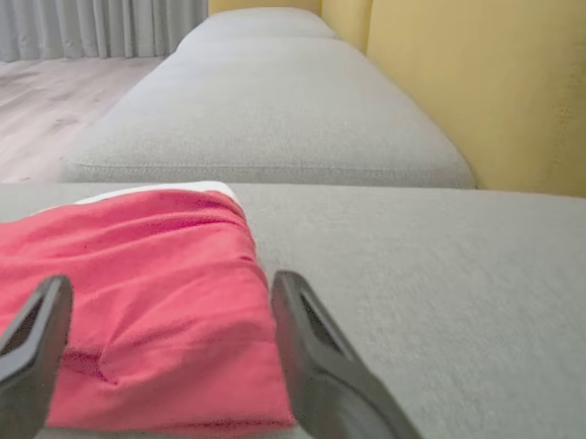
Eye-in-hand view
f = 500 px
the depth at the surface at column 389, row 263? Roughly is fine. 35 cm
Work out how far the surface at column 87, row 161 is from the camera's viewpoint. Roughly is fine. 64 cm
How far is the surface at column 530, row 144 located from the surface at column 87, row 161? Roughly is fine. 54 cm
